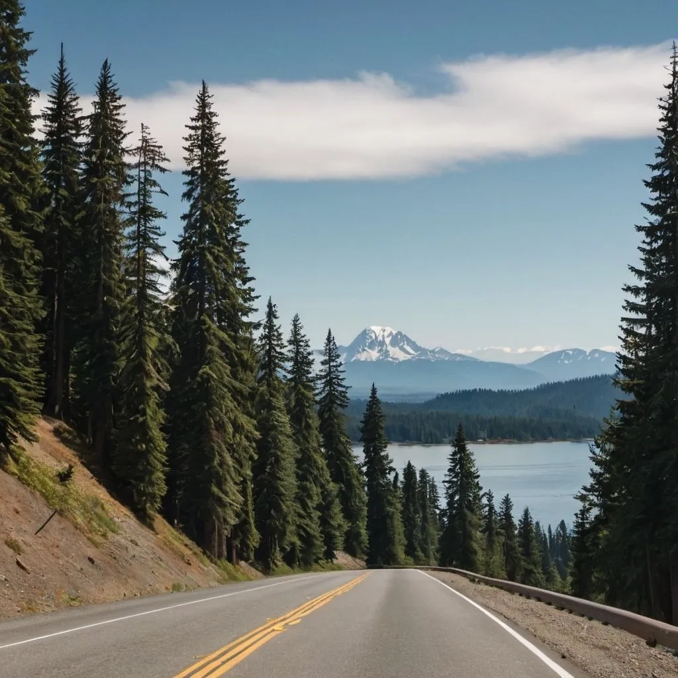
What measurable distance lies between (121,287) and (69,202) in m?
5.62

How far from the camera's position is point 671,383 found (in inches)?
953

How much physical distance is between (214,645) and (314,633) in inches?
78.7

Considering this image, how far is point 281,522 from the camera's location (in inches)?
1927

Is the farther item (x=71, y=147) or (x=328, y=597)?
(x=71, y=147)

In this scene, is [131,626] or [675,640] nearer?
[675,640]

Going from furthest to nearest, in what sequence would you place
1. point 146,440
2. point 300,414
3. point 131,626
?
point 300,414 → point 146,440 → point 131,626

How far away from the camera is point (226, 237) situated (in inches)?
1543

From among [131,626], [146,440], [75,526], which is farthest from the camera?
[146,440]

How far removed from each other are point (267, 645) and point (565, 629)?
6097 millimetres

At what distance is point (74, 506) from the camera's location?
26.3 meters

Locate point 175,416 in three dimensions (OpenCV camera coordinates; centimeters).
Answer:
(-892, 420, 3831)

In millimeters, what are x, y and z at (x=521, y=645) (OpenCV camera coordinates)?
(2854, 4791, 11008)

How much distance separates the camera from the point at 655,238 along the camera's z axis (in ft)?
87.9

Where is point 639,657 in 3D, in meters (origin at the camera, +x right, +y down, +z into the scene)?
(4.27, 4.53, 10.01)

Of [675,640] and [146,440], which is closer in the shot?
[675,640]

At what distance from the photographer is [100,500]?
29.4 metres

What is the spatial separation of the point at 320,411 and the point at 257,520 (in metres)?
24.2

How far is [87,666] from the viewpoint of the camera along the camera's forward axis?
8750 mm

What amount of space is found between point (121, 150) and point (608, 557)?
28.6 m

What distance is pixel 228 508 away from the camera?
3497 cm

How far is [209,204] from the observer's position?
3472cm

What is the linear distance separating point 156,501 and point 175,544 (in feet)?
8.59
